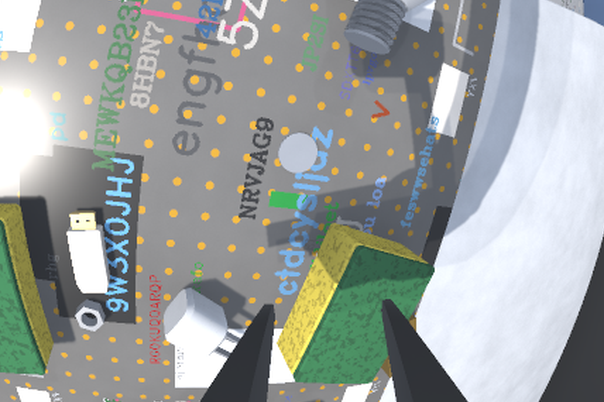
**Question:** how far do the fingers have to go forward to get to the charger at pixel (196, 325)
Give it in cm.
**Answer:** Roughly 2.4 cm.

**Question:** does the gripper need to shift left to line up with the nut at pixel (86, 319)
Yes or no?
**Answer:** Yes.

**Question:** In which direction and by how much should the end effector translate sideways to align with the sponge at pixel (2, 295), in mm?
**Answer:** 166 mm to the left.

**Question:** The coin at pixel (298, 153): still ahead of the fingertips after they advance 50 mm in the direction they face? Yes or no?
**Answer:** Yes.

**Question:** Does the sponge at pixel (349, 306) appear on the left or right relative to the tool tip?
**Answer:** Right.

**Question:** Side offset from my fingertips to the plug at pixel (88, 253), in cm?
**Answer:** 12.7 cm to the left.

